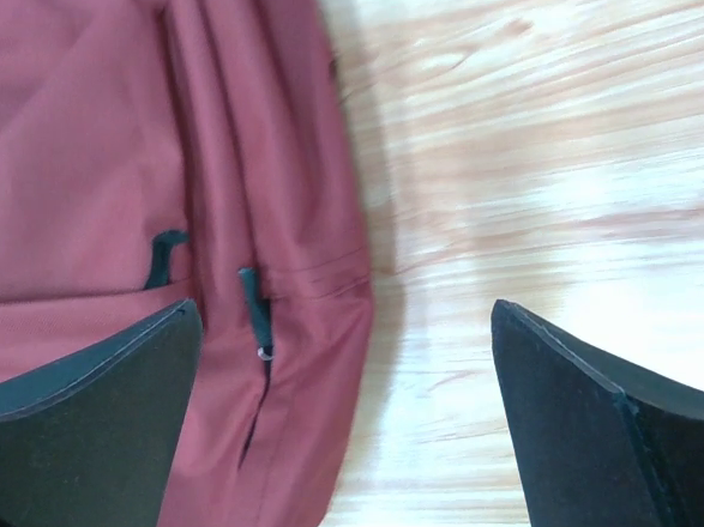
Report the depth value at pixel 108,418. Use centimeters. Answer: ~9.4 centimeters
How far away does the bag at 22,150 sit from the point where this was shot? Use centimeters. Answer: ~24.1 centimeters
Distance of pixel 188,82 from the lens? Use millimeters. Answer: ~252 millimeters
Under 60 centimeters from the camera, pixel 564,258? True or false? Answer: True
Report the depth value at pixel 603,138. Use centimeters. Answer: ~26.0 centimeters
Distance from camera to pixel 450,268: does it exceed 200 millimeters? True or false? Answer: True
